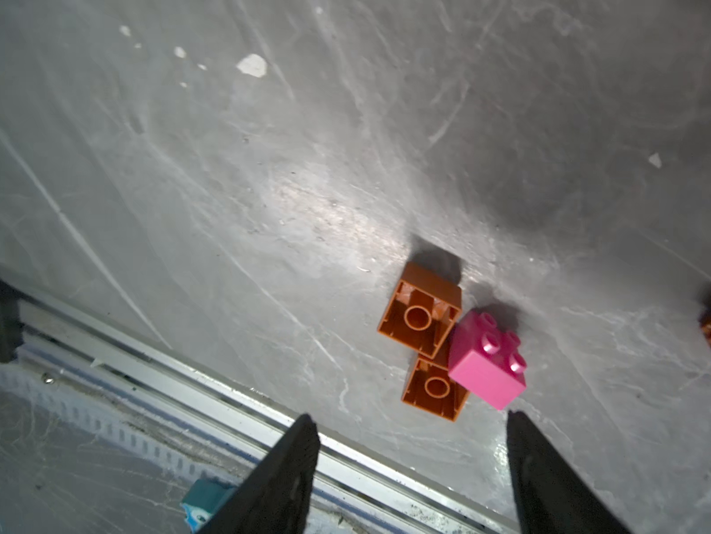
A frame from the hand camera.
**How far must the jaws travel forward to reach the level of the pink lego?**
About 0.04m.

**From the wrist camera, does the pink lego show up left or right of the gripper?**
Right.

